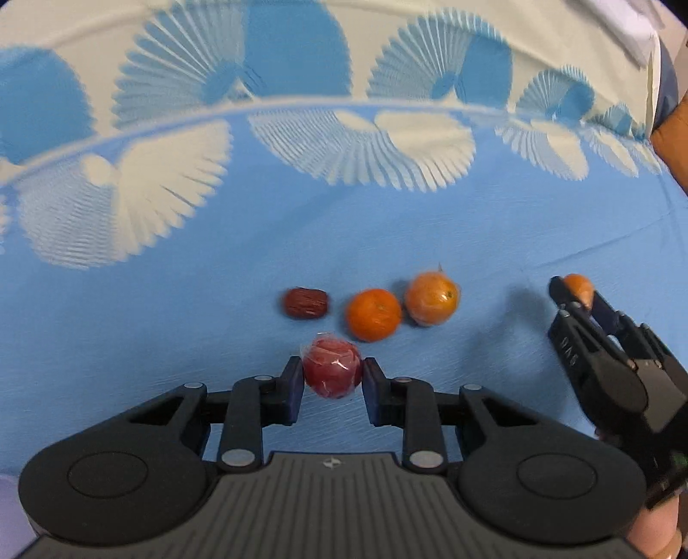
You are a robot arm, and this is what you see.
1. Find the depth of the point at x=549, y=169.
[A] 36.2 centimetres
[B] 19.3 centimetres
[A]
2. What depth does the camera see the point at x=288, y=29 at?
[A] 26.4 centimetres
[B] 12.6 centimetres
[A]
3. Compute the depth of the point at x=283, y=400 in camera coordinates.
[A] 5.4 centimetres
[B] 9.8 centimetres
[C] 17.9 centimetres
[B]
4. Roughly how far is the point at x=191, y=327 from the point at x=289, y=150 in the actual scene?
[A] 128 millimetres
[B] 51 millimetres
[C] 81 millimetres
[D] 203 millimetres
[D]
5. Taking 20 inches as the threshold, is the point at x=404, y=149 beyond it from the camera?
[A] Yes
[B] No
[B]
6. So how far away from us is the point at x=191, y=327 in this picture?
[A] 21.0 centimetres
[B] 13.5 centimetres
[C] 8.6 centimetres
[A]
